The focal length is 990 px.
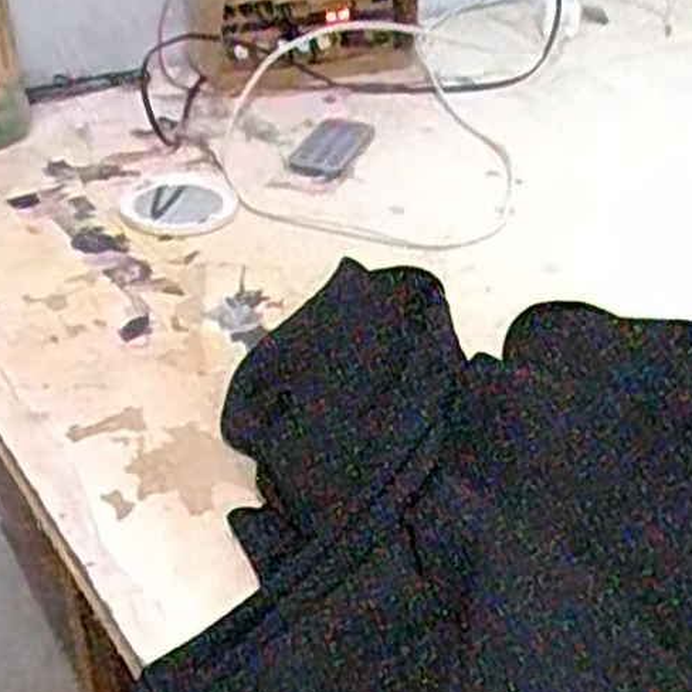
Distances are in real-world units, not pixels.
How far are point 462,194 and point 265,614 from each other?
1.229ft

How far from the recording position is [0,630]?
107.8 centimetres

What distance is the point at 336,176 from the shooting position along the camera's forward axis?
68.2cm

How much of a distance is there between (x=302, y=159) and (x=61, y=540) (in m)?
0.36

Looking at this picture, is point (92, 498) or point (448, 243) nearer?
point (92, 498)

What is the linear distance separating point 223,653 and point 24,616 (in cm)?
79.7

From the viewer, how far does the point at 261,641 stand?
1.212ft

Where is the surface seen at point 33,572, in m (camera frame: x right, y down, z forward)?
(-0.334, 0.242, 1.052)

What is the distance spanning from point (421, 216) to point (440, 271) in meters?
0.07

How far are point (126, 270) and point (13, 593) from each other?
615 mm

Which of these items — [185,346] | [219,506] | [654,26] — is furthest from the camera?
[654,26]

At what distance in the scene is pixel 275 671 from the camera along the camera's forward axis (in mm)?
369

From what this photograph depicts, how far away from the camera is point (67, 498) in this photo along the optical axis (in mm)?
431

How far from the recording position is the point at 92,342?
0.53 metres

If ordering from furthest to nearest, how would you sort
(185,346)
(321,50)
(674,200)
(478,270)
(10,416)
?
(321,50) → (674,200) → (478,270) → (185,346) → (10,416)

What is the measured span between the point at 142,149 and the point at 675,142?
39.5 centimetres

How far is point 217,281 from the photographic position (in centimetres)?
57.2

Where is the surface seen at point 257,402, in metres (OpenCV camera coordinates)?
(-0.042, 0.026, 0.465)

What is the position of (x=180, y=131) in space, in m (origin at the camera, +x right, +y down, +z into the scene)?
(-0.121, -0.157, 0.726)

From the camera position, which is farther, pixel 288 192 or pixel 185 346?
pixel 288 192

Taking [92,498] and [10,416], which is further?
[10,416]

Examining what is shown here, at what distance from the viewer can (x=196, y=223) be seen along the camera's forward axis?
0.62 meters

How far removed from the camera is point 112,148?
696 millimetres
